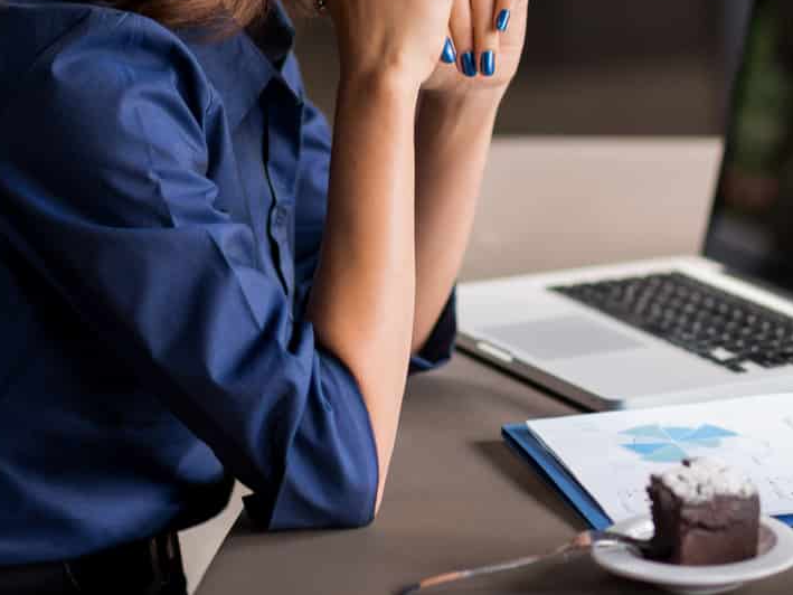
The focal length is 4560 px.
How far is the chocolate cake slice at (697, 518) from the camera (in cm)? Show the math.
Opposite edges: (649, 512), (761, 512)
Physical span ≈ 5.9 cm
Span in the image = 761 - 649 = 112 px
Depth = focal length · physical span / span in the image = 4560 · 5.9 / 112 = 240.2 cm
